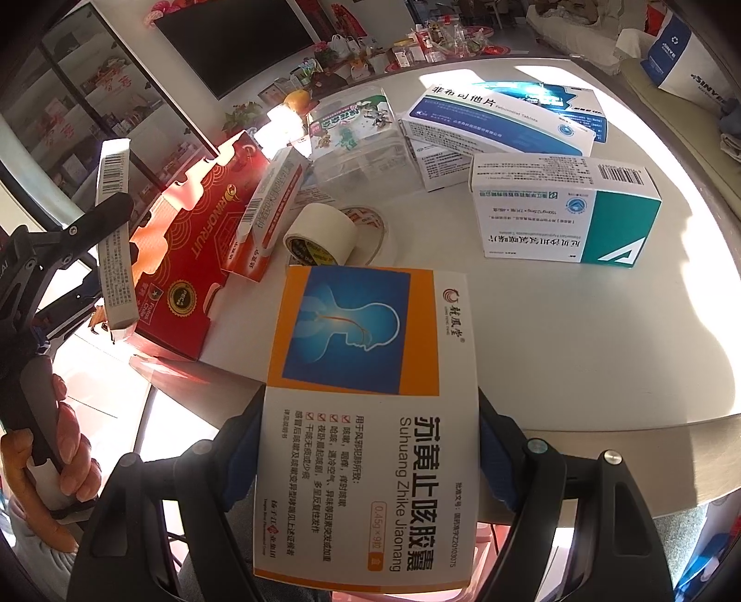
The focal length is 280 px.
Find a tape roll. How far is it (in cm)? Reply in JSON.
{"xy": [322, 234], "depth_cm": 18.1}
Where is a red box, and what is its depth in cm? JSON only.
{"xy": [185, 260], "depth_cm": 23.5}
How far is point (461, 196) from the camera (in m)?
0.210
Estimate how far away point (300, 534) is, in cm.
7.3
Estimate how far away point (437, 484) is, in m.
0.082
